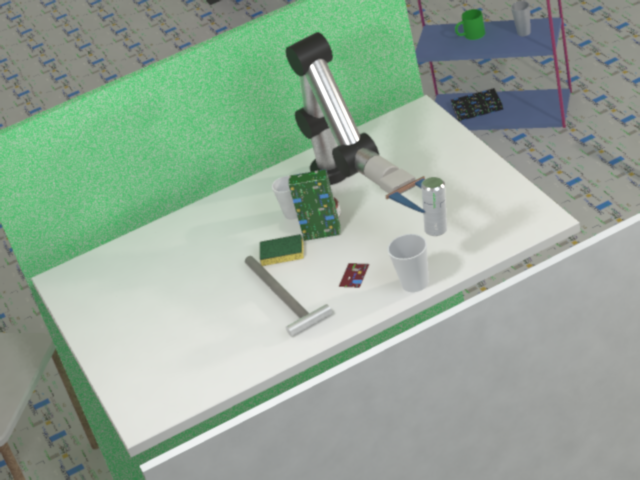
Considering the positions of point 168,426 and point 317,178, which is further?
point 317,178

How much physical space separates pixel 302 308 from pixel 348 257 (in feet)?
0.716

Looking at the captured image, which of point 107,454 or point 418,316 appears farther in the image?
point 418,316

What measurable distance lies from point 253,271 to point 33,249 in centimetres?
60.9

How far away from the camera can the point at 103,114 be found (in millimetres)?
3641

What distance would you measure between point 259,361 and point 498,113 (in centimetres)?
241.4

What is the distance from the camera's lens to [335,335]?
331.8cm

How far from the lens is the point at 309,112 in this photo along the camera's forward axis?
3.650 meters

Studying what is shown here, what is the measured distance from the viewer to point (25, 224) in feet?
12.132

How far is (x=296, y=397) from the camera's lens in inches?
116.33

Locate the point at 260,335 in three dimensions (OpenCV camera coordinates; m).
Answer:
(-0.137, 0.220, 3.372)

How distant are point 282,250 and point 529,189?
623 millimetres

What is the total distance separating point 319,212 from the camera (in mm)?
3557

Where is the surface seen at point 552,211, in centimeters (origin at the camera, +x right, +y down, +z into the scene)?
(55.6, -6.8, 350.0)

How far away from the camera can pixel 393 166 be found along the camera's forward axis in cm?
342.6

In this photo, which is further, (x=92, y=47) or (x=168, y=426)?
(x=92, y=47)

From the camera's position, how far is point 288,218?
3.693 meters
